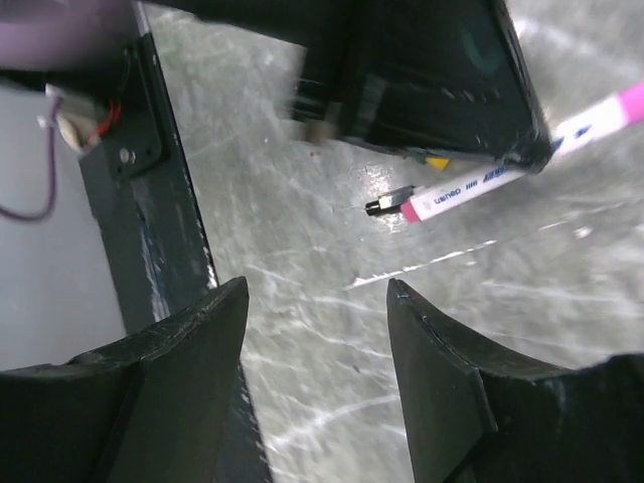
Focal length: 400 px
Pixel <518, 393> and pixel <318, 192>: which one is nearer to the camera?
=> pixel <518, 393>
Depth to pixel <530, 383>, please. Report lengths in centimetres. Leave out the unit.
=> 4.2
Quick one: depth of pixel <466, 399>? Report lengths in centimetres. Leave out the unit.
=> 6.1
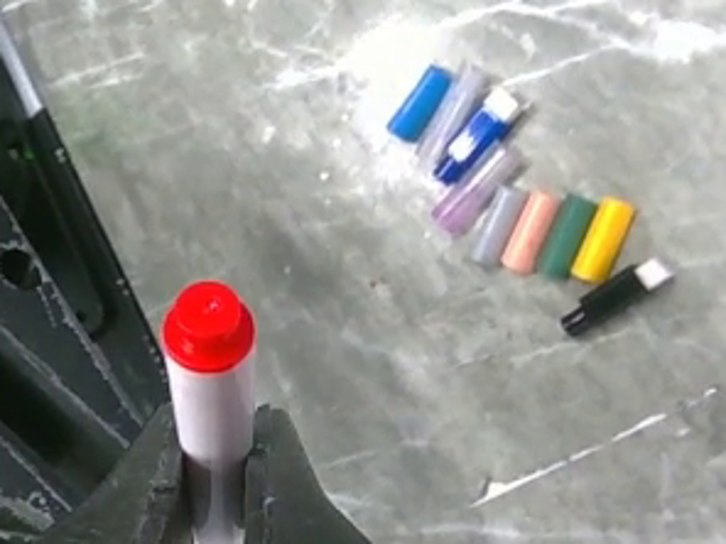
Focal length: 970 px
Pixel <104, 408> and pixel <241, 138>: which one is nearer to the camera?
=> pixel <104, 408>
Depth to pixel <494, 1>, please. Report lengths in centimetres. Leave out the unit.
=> 38.3
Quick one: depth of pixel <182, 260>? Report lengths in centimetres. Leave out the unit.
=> 45.1
